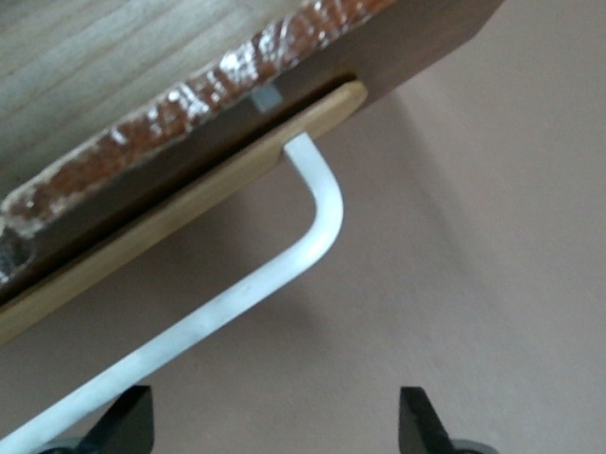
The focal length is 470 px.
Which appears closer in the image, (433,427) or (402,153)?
(433,427)

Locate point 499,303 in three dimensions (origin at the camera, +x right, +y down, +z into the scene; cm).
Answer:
(11.5, 4.5, 27.1)

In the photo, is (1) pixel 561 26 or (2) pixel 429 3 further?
(1) pixel 561 26

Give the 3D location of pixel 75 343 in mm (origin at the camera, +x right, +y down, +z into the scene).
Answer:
(-132, 67, 269)

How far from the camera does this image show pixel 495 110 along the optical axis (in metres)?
0.284

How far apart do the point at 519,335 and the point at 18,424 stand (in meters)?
0.292

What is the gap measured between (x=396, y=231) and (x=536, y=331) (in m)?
0.099

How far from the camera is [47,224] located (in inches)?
3.41

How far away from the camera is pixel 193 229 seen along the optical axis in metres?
0.277

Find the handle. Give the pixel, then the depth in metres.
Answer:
(275, 275), 0.119 metres

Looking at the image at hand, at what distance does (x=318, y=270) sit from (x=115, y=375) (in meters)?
0.169

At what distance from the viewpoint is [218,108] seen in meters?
0.086

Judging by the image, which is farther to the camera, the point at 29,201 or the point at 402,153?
the point at 402,153

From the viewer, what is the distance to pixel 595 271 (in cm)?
27.3

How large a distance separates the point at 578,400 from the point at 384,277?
131 millimetres

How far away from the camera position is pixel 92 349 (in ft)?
0.882

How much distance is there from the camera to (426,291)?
0.892 ft

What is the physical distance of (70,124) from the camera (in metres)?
0.185
